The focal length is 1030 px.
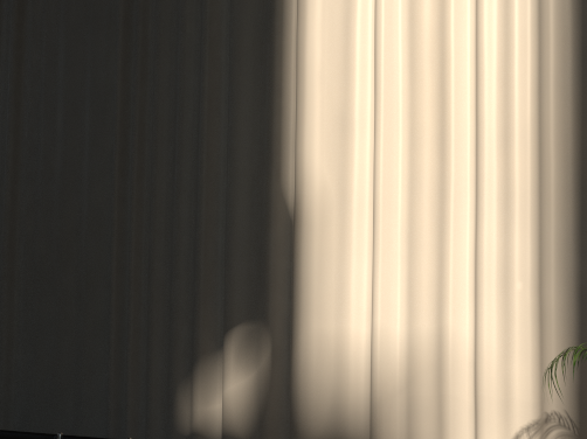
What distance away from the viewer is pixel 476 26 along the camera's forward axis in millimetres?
6214

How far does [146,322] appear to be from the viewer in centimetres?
731

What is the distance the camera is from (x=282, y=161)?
685cm

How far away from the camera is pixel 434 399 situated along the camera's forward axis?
19.8ft

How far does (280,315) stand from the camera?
6.71 meters

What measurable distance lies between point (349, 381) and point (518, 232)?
54.4 inches

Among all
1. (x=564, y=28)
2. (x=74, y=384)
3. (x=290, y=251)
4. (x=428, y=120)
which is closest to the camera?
(x=564, y=28)

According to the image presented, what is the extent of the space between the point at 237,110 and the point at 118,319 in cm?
175

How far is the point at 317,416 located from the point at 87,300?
2.14 meters

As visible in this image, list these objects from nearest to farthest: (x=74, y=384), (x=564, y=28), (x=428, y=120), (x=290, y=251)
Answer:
(x=564, y=28) < (x=428, y=120) < (x=290, y=251) < (x=74, y=384)

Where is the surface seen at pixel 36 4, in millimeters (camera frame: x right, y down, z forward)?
(-2041, -1704, 8254)

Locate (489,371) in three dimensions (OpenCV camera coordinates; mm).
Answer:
(1116, 873, 5862)

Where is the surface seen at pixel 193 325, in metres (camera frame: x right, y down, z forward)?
(-0.69, 0.73, 7.01)

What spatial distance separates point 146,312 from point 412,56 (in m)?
2.59

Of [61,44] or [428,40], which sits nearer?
[428,40]

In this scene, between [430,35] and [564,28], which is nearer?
[564,28]

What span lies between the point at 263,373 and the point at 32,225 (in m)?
2.50

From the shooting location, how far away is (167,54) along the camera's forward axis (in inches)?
294

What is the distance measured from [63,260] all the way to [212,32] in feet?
6.77

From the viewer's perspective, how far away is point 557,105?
19.2 ft

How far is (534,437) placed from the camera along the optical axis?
5.74m

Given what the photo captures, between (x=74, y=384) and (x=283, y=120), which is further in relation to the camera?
(x=74, y=384)

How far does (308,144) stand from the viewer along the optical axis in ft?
22.0
